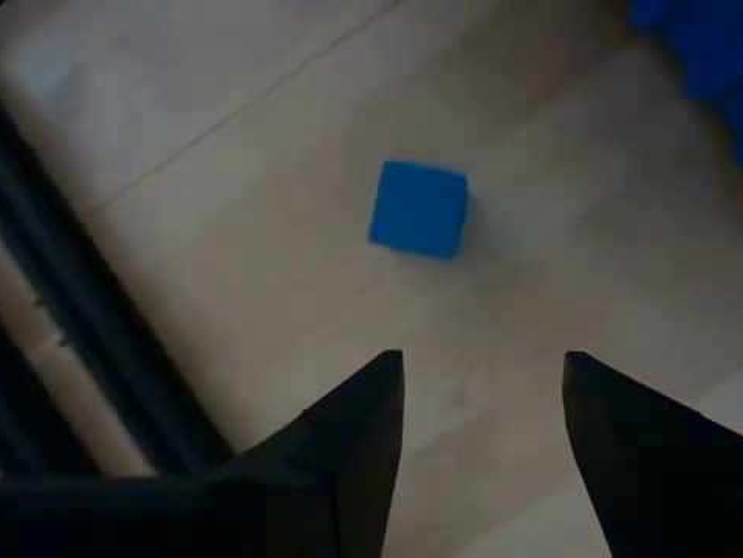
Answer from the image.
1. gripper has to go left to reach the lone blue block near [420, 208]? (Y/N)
Y.
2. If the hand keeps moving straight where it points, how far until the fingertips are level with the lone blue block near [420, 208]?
Roughly 2.5 inches.
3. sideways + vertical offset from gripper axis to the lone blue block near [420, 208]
0.7 inches left and 0.9 inches up.
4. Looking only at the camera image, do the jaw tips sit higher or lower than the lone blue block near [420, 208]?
Lower.
